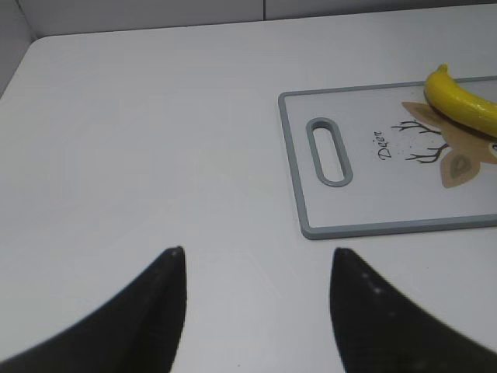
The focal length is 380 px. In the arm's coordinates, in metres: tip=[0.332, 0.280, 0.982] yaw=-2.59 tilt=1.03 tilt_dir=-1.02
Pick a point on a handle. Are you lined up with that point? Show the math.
Handle: pixel (324, 123)
Spot straight below the gripper: below the picture
Offset right in the picture ~ 0.090 m
Offset up in the picture ~ 0.299 m
Picture right, in the arm's axes = (cos(yaw), sin(yaw)) = (cos(-2.59), sin(-2.59)) = (-0.852, -0.524)
Picture up, in the arm's axes = (-sin(yaw), cos(yaw)) = (0.524, -0.852)
Move = offset right * picture right + offset up * picture up = 0.090 * (-0.852, -0.524) + 0.299 * (0.524, -0.852) = (0.080, -0.302) m
New position = tip + move = (0.332, 0.280) + (0.080, -0.302) = (0.412, -0.022) m
Distance to move = sqrt(0.080**2 + (-0.302)**2) = 0.312 m
Lined up (within 0.02 m)? 0.312 >= 0.02, so no
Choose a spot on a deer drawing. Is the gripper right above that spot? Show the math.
Deer drawing: pixel (474, 148)
Spot straight below the gripper: below the picture
Offset right in the picture ~ 0.254 m
Offset up in the picture ~ 0.251 m
Picture right, in the arm's axes = (cos(yaw), sin(yaw)) = (cos(-2.59), sin(-2.59)) = (-0.852, -0.524)
Picture up, in the arm's axes = (-sin(yaw), cos(yaw)) = (0.524, -0.852)
Move = offset right * picture right + offset up * picture up = 0.254 * (-0.852, -0.524) + 0.251 * (0.524, -0.852) = (-0.085, -0.347) m
New position = tip + move = (0.332, 0.280) + (-0.085, -0.347) = (0.247, -0.067) m
Distance to move = sqrt((-0.085)**2 + (-0.347)**2) = 0.357 m
Lined up (within 0.02 m)? 0.357 >= 0.02, so no
